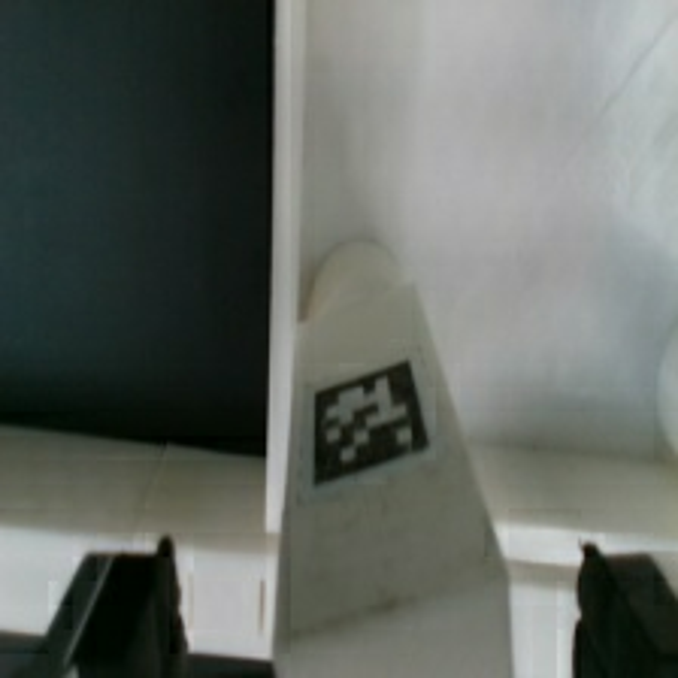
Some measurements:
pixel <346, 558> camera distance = 7 centimeters
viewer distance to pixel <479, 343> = 15 centimeters
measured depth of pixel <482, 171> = 14 centimeters
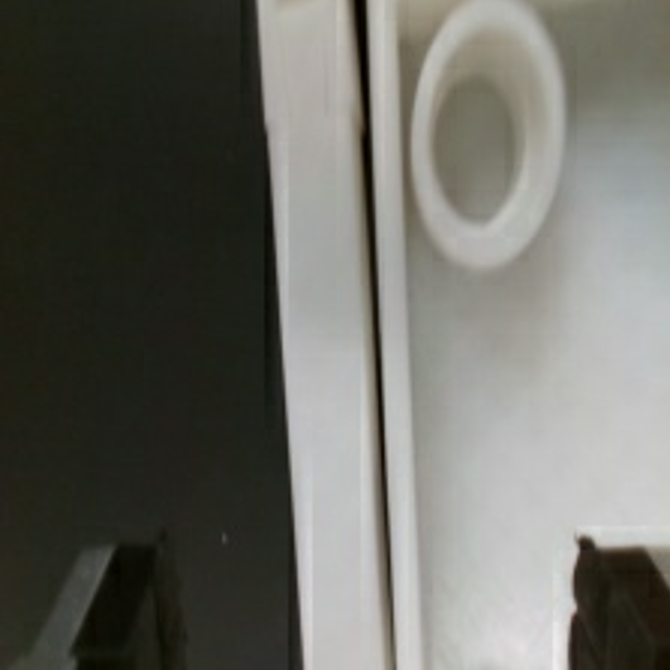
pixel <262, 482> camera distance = 15 centimeters
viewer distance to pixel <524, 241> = 11 centimeters
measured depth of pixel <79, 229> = 16 centimeters
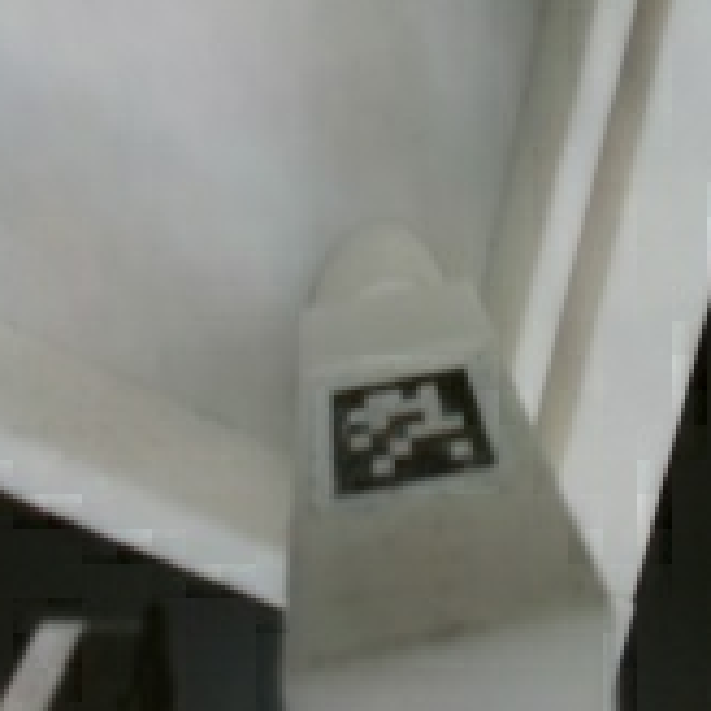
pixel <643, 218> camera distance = 12 centimeters
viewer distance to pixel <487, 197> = 15 centimeters
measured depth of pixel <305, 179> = 14 centimeters
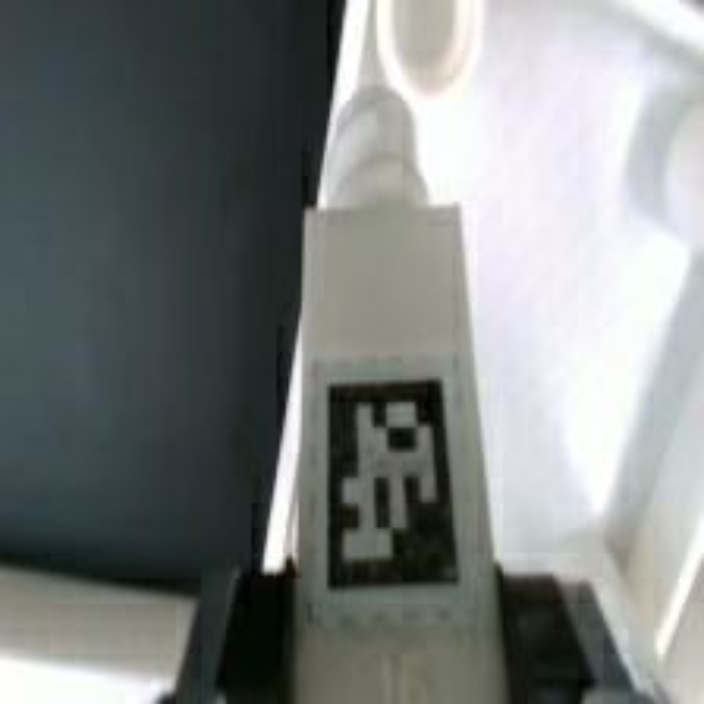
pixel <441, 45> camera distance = 16 centimeters
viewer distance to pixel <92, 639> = 21 centimeters
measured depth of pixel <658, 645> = 21 centimeters
